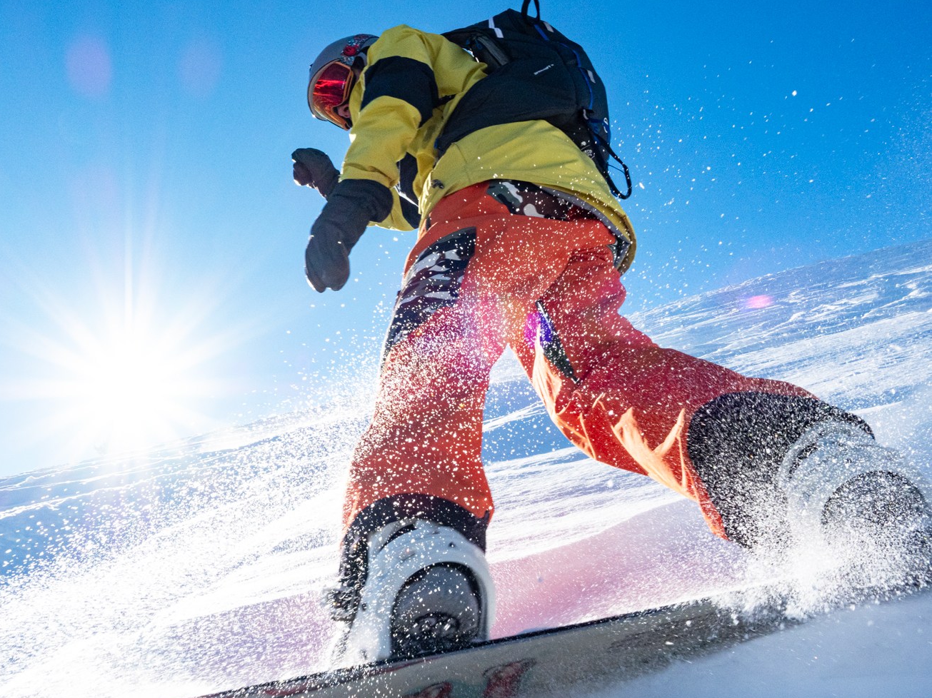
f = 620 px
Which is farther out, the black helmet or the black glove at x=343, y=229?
the black helmet

